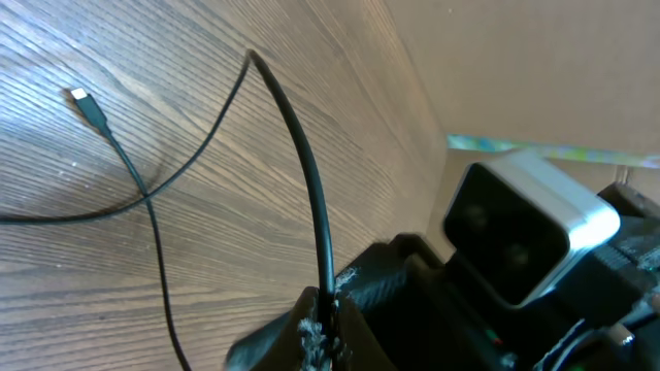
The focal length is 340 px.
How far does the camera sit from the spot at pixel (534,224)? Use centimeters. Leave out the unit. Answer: 10.3
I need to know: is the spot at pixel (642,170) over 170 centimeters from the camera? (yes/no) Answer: no
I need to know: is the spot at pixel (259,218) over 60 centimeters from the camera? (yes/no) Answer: no
